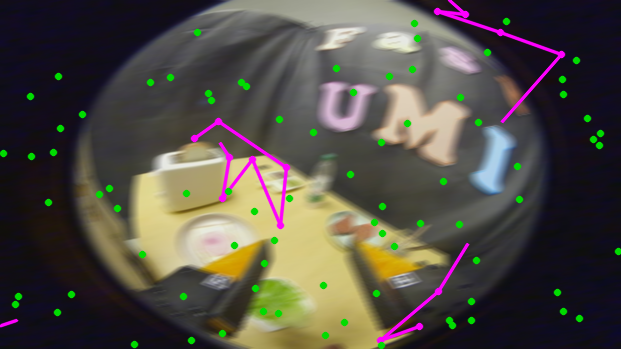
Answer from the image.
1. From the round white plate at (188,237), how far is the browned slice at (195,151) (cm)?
25.3
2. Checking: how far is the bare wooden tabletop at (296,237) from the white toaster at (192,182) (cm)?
34.8
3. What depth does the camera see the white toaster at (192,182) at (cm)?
34.0
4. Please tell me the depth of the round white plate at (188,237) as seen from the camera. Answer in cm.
27.2
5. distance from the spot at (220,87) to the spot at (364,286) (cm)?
108.8
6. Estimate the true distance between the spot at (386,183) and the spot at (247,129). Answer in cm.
91.3
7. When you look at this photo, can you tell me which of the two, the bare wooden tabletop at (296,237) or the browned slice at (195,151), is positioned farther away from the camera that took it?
bare wooden tabletop
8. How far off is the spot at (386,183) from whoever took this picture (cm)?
65.6
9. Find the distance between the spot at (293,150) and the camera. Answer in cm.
96.8
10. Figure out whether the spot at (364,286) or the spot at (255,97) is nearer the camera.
spot at (364,286)
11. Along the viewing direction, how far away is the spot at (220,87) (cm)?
65.5
